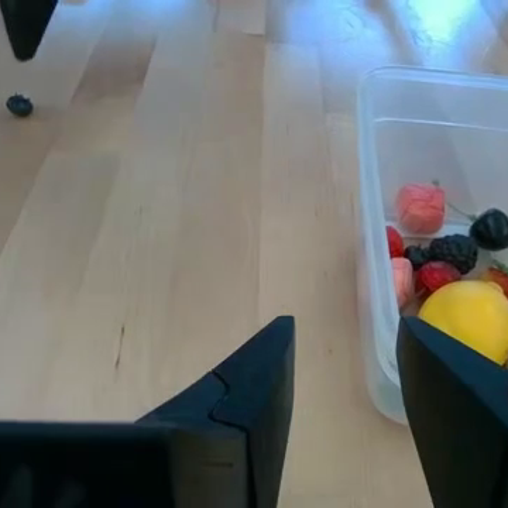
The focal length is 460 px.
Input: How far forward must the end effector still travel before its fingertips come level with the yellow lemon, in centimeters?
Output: 10.8 cm
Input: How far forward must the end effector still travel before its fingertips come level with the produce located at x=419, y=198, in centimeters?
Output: 18.9 cm
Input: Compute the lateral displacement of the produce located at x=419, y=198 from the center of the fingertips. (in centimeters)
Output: right by 6.8 cm
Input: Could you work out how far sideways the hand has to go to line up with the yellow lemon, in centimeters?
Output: right by 7.4 cm
